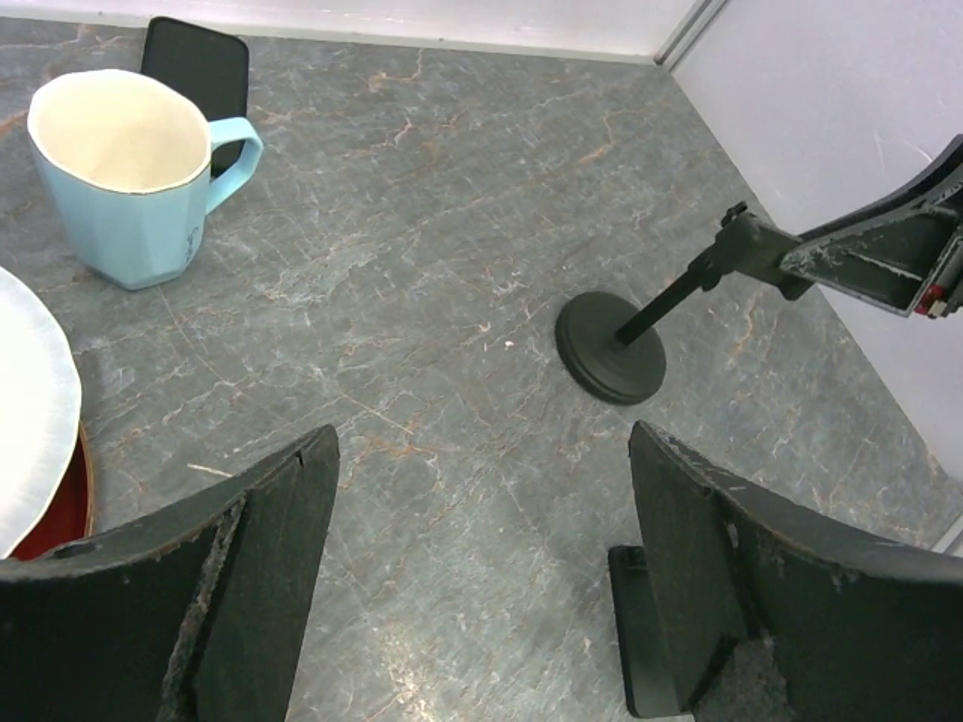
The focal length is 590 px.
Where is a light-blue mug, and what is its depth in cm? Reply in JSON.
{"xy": [122, 143], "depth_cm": 33.8}
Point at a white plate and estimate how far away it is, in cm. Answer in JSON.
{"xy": [38, 372], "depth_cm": 28.3}
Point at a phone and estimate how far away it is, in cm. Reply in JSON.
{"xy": [199, 60], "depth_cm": 47.2}
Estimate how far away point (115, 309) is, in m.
0.369
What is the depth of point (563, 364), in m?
0.512
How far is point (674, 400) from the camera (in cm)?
55.2
